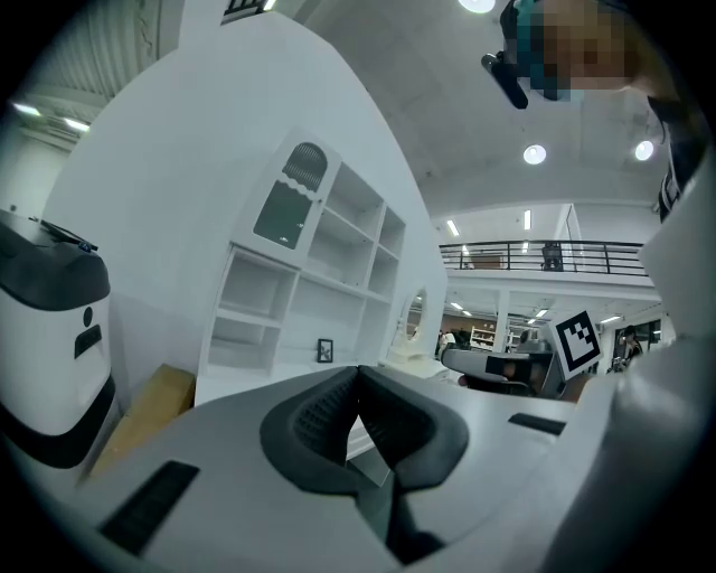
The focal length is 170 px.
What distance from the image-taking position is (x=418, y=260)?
2012 mm

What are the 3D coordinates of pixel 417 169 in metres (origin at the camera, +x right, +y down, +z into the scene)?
(1.915, -3.707, 4.640)

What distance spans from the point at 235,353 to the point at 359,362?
887 mm

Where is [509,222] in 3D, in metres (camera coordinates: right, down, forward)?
(4.910, -2.042, 4.211)

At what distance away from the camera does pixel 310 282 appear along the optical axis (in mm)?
1055

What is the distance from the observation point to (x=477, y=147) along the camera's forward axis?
3.387 m

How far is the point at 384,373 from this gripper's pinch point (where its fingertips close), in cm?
1.6

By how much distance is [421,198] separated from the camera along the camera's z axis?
2.056 meters

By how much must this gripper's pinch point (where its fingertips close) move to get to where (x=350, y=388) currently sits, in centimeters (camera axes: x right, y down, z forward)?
(-1.3, 1.2, -1.4)

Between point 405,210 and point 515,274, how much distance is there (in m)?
4.057

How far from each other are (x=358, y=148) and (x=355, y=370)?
1.684 m

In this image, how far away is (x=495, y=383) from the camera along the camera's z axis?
144 mm

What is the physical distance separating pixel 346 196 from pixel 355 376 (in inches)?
49.54

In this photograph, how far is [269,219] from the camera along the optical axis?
610 mm

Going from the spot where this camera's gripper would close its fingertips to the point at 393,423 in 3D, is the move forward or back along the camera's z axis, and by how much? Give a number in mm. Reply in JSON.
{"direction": "back", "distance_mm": 37}

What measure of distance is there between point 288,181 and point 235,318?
0.612m

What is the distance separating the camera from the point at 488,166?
363.9 cm

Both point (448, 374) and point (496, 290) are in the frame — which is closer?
point (448, 374)

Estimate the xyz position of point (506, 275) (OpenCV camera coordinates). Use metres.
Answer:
(3.964, -0.245, 3.676)

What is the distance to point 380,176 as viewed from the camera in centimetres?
145.1

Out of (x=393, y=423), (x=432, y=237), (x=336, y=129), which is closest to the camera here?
(x=393, y=423)

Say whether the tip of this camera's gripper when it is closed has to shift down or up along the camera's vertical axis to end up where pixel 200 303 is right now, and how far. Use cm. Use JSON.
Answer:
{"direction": "down", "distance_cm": 3.7}

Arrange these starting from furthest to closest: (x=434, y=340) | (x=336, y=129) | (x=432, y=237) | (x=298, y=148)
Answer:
(x=434, y=340)
(x=432, y=237)
(x=336, y=129)
(x=298, y=148)

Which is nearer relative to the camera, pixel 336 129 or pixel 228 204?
pixel 228 204

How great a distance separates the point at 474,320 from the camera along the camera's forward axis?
6.039 meters

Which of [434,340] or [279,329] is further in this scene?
[434,340]

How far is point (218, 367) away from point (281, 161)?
3.078 ft
